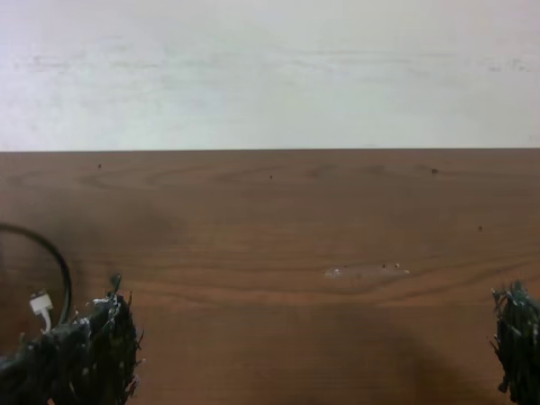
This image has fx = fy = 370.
The small white plug at (39, 304) sits 0.35 metres from the gripper's fingertips.
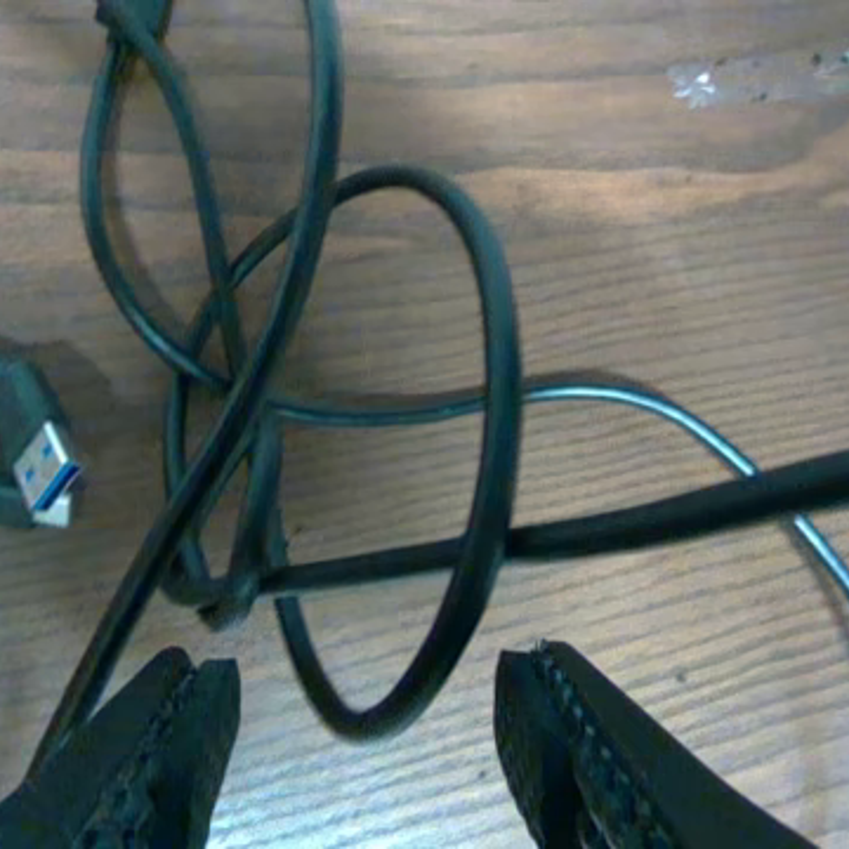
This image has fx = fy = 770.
The blue insert at (57, 484) sits 0.09 metres from the gripper's fingertips.
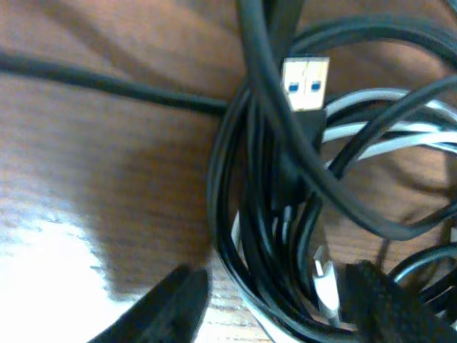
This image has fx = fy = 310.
The blue-tongued USB plug at (306, 80) sits 0.06 metres from the gripper's fingertips.
